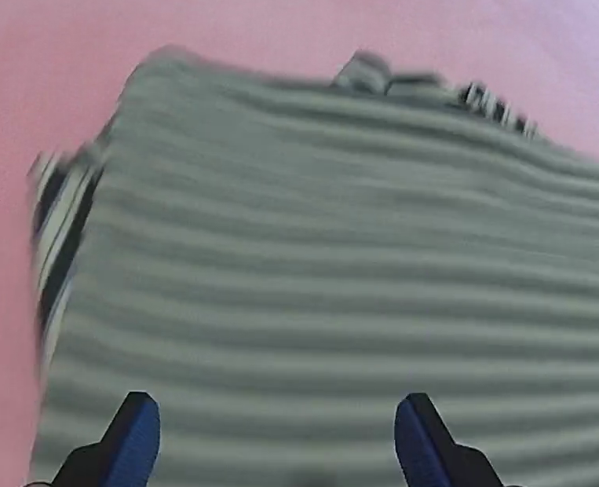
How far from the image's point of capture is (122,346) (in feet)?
0.488

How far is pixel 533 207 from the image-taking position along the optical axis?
23.8 cm

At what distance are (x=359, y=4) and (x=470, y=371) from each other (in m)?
0.281

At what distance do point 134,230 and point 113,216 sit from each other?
0.011 m

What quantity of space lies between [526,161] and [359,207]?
122mm

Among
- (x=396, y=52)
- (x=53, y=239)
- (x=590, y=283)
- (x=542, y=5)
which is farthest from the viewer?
(x=542, y=5)

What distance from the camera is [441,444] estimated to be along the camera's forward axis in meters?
0.085

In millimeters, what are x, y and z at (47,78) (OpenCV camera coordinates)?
(-129, -89, 217)

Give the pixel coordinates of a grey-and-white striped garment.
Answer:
[352,315]

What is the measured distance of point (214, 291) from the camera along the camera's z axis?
16.8 centimetres

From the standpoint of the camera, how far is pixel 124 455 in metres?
0.078

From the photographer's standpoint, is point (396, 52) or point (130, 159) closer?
point (130, 159)

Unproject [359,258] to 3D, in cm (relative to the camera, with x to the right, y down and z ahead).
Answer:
(2.4, 0.6, 19.0)

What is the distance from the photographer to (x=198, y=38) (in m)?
0.256

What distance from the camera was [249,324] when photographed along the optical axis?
165mm

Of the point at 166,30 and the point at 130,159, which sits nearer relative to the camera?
the point at 130,159

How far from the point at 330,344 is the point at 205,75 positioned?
0.146 meters

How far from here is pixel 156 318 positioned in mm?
157
